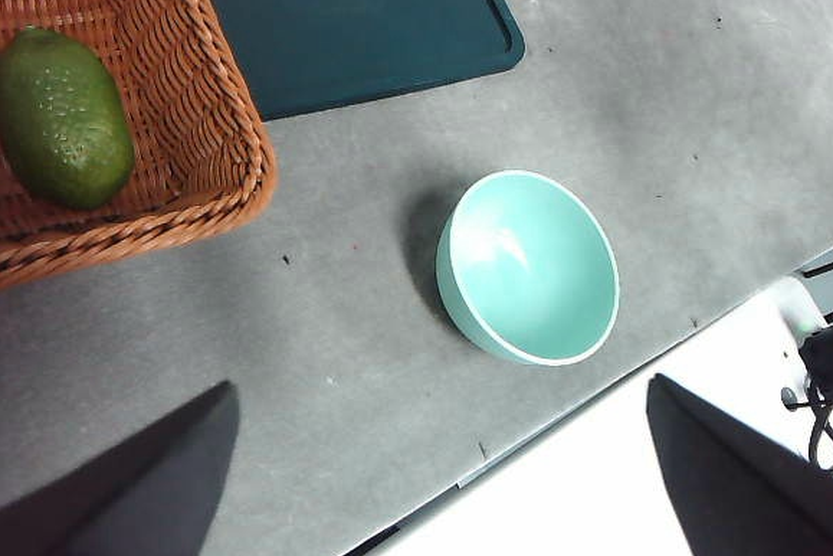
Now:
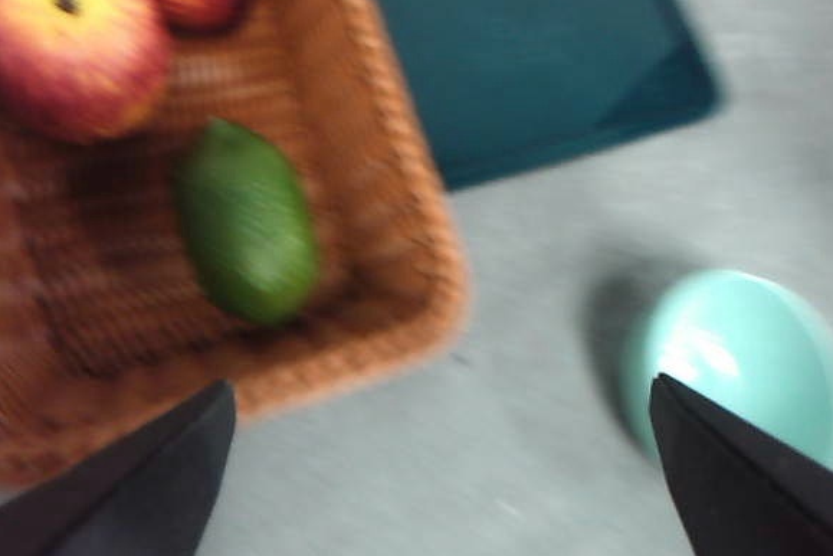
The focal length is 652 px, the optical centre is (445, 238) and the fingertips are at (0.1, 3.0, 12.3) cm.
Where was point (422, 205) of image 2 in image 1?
[228, 101]
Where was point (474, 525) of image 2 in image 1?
[299, 396]
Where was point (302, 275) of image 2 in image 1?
[116, 156]
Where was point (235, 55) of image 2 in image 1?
out of view
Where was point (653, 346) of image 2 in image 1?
[455, 233]
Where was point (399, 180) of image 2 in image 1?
[208, 82]
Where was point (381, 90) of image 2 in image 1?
[189, 5]
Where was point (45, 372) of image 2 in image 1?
out of view
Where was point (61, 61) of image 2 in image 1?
out of view
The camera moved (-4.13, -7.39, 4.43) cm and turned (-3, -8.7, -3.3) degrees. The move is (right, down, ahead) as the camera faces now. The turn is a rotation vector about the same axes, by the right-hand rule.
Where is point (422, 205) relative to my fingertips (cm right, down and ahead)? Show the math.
Same point in image 1: (228, 101)
Lens distortion: small
Corrected for the turn = (228, 101) rotated by (3, 8.7, 3.3) degrees = (340, 61)
Parallax in y = 61 - 205 = -144 px
Pixels from centre = 61 - 238 = -177 px
Depth = (focal length × move down - pixels from centre × move ahead) / parallax = (652 × (-7.39) - (-177) × 4.43) / (-144) = (-4818.28 - (-784.11)) / (-144) = -4034.17 / (-144) = 28.0 cm
Right of the camera = (x - centre x) × depth / focal length = (422 - 445) × 28.0 / 652 = -1.0 cm
Down from the camera = (y - centre y) × depth / focal length = (205 - 238) × 28.0 / 652 = -1.4 cm
From the fingertips = (right, down, depth) - fingertips = (-1.0, -1.4, 28.0) - (0.1, 3.0, 12.3) = (-1.1, -4.4, 15.7) cm
Would closing now pinch that exact spot? no
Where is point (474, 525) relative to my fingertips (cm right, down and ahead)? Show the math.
Same point in image 1: (299, 396)
Lens distortion: small
Corrected for the turn = (299, 396) rotated by (3, 8.7, 3.3) degrees = (394, 352)
Parallax in y = 352 - 525 = -173 px
Pixels from centre = 352 - 238 = 114 px
Depth = (focal length × move down - pixels from centre × move ahead) / parallax = (652 × (-7.39) - 114 × 4.43) / (-173) = (-4818.28 - 505.02) / (-173) = -5323.3 / (-173) = 30.8 cm
Right of the camera = (x - centre x) × depth / focal length = (474 - 445) × 30.8 / 652 = 1.4 cm
Down from the camera = (y - centre y) × depth / focal length = (525 - 238) × 30.8 / 652 = 13.6 cm
From the fingertips = (right, down, depth) - fingertips = (1.4, 13.6, 30.8) - (0.1, 3.0, 12.3) = (1.3, 10.6, 18.5) cm
Would closing now pinch that exact spot? no
